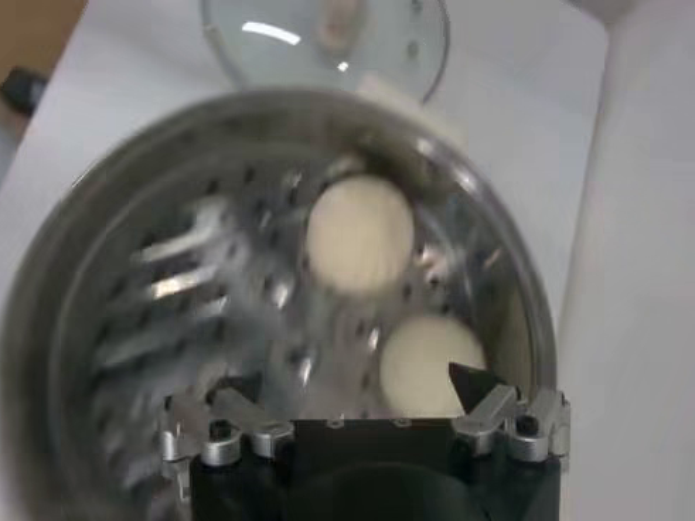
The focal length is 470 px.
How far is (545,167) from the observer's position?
58.0 cm

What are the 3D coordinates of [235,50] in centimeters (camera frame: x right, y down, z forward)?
(-11.7, -21.9, 48.5)

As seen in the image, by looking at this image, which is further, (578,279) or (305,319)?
(578,279)

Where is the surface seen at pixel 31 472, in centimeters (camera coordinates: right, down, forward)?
(-14.7, 9.8, 20.9)

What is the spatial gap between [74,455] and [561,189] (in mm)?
566

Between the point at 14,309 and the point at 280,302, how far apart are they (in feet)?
0.50

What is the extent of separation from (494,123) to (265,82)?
0.28 m

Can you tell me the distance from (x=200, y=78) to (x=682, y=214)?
0.51m

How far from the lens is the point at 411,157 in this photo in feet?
0.99

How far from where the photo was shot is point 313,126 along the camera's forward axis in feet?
0.98

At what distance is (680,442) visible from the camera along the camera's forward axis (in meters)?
0.40

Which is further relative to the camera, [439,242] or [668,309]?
[668,309]

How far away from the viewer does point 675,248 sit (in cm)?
47.0

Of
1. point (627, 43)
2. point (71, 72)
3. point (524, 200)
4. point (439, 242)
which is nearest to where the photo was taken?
point (439, 242)

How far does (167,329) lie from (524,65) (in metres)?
0.54

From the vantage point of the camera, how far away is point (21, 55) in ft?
3.84

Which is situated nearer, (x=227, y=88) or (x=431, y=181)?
(x=431, y=181)

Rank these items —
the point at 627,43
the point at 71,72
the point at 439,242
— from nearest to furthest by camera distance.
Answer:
the point at 439,242 < the point at 71,72 < the point at 627,43

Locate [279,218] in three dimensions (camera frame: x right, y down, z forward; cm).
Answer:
(-4.7, -2.9, 32.3)

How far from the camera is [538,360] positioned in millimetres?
286

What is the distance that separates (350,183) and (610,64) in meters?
0.52

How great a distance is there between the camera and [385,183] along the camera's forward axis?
0.33 m

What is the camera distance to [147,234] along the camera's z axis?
297 mm
